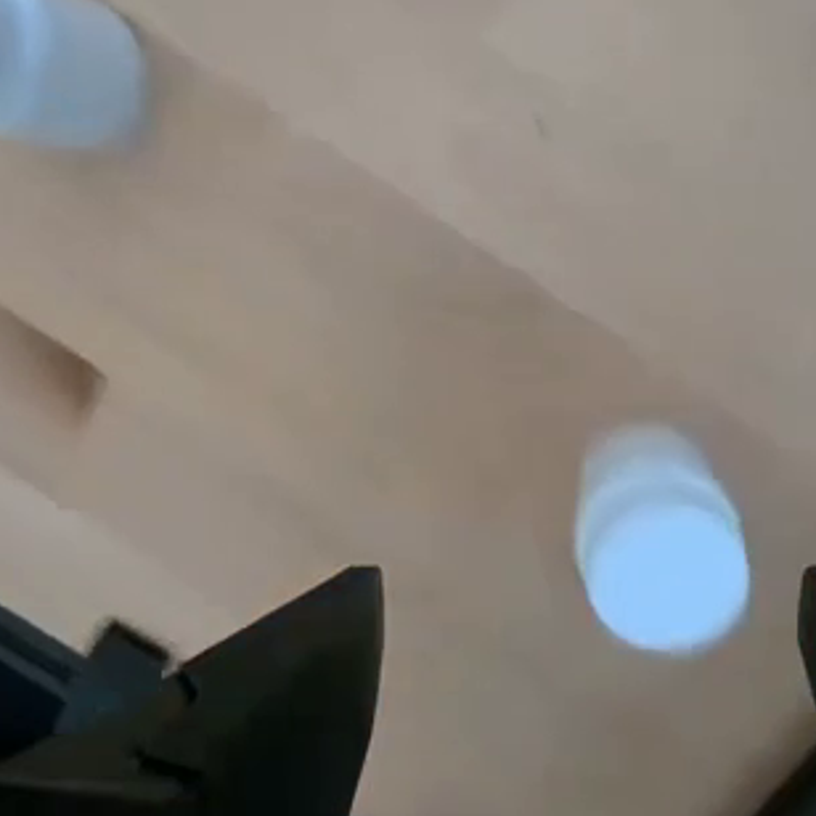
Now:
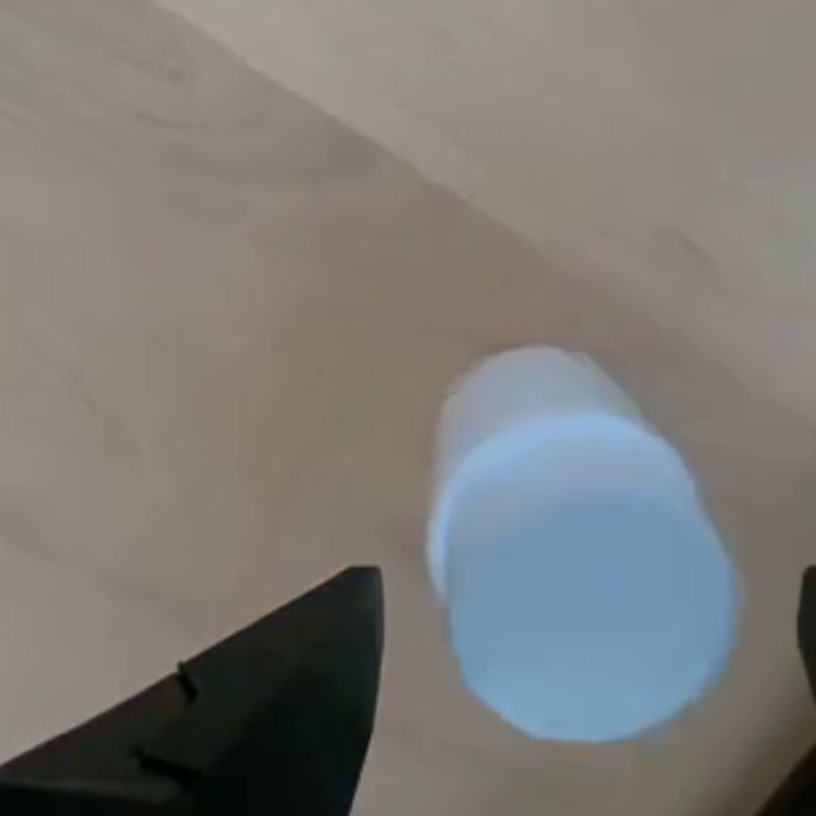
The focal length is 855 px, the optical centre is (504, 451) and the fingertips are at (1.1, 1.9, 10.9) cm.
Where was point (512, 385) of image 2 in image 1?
[629, 446]
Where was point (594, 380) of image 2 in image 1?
[681, 445]
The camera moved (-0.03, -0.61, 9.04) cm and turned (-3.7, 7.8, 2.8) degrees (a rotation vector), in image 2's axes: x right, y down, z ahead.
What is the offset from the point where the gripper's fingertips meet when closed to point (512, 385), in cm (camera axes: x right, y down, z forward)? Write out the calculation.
Match in image 1: (629, 446)
Lens distortion: small
Without the rotation = (629, 446) rotated by (3.7, -7.8, -2.8) degrees = (510, 388)
Disparity in y = 388 - 385 = 3 px, too small to triangulate
Depth: about 14.7 cm
Right of the camera = (x - centre x) * depth / focal length = (512 - 504) * 14.7 / 855 = 0.1 cm
Down from the camera = (y - centre y) * depth / focal length = (385 - 451) * 14.7 / 855 = -1.1 cm
Offset = (right, down, depth) - fingertips = (0.1, -1.1, 14.7) - (1.1, 1.9, 10.9) = (-1.0, -3.0, 3.8) cm
Between the fingers? no
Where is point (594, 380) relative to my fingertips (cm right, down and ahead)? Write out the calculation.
Match in image 1: (681, 445)
Lens distortion: small
Without the rotation = (681, 445) rotated by (3.7, -7.8, -2.8) degrees = (561, 385)
Disparity in x = 561 - 594 = -33 px
Pixels from centre = 561 - 504 = 57 px
Depth = (focal length * move right - pixels from centre * move ahead) / disparity = (855 * (-0.03) - 57 * 9.04) / (-33) = (-25.65 - 515.28) / (-33) = -540.93 / (-33) = 16.4 cm
Right of the camera = (x - centre x) * depth / focal length = (594 - 504) * 16.4 / 855 = 1.7 cm
Down from the camera = (y - centre y) * depth / focal length = (380 - 451) * 16.4 / 855 = -1.4 cm
Offset = (right, down, depth) - fingertips = (1.7, -1.4, 16.4) - (1.1, 1.9, 10.9) = (0.6, -3.3, 5.5) cm
Between the fingers? no
